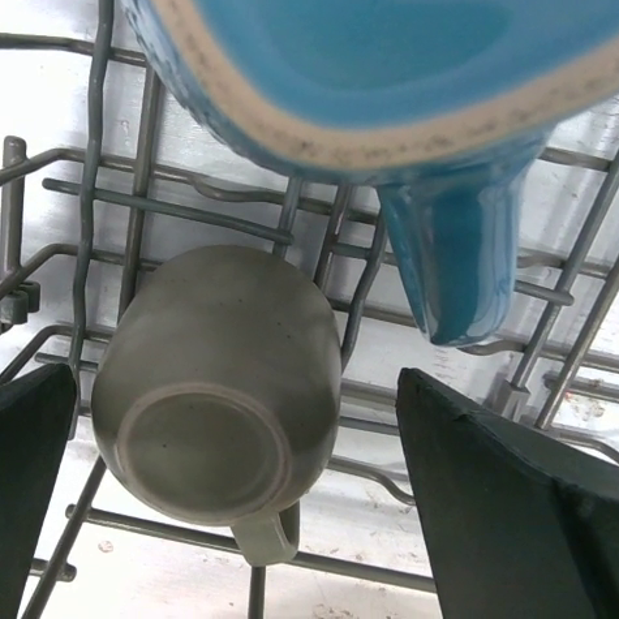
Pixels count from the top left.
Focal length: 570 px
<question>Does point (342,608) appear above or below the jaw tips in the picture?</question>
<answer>below</answer>
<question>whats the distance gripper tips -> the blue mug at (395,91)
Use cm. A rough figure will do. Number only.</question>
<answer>11</answer>
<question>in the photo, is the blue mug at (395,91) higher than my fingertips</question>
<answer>yes</answer>
